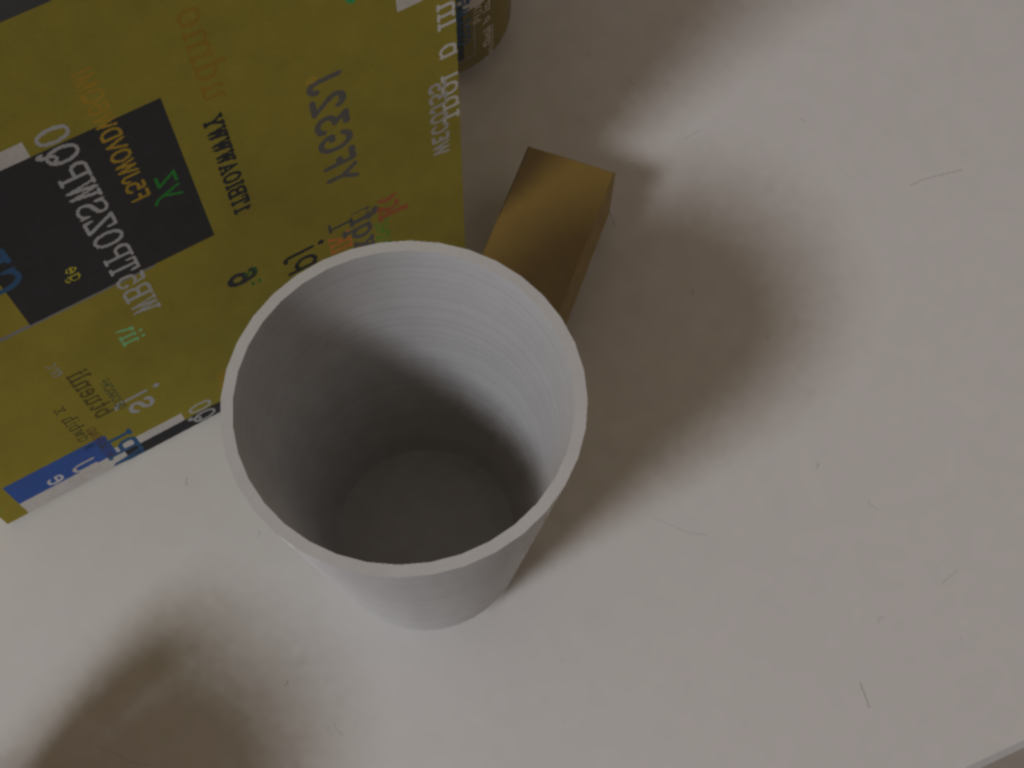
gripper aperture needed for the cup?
approx. 3.5 inches
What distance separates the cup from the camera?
approx. 15.4 inches
